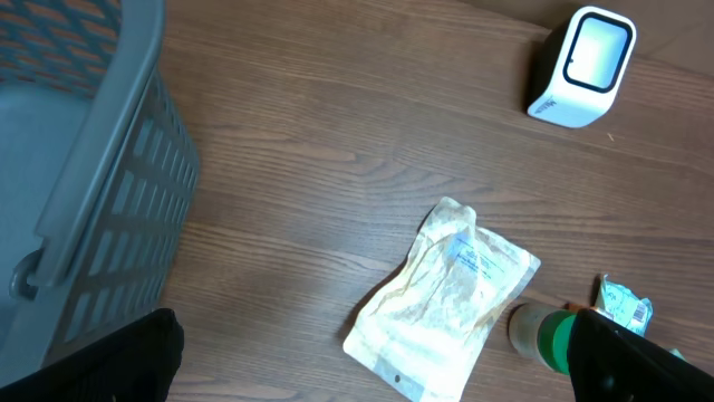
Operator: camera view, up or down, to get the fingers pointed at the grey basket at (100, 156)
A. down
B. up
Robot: B.
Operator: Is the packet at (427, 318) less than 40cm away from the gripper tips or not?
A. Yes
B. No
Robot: A.
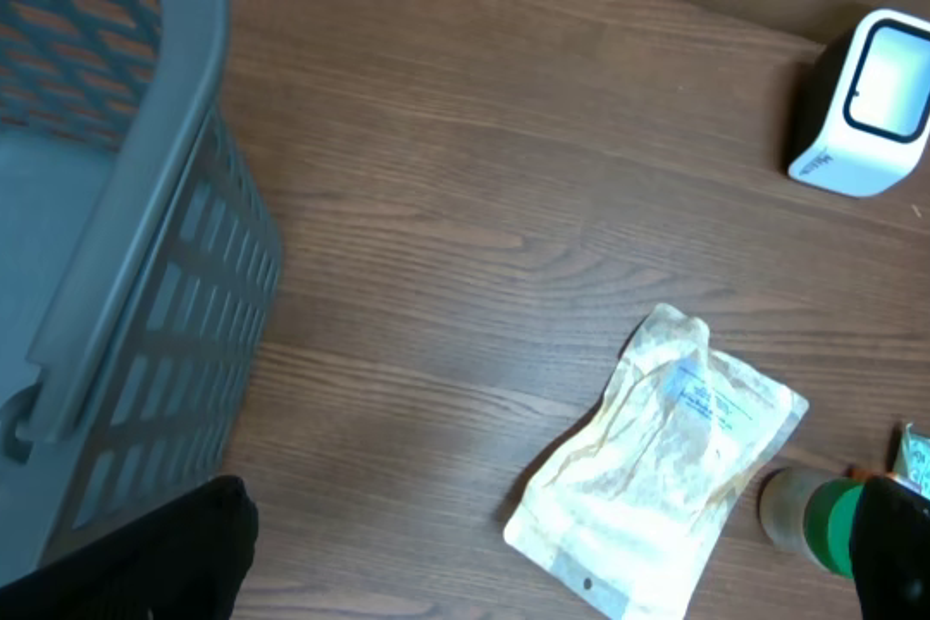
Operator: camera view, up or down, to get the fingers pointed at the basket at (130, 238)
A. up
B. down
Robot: A.
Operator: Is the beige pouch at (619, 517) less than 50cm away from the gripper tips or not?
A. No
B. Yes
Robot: B.
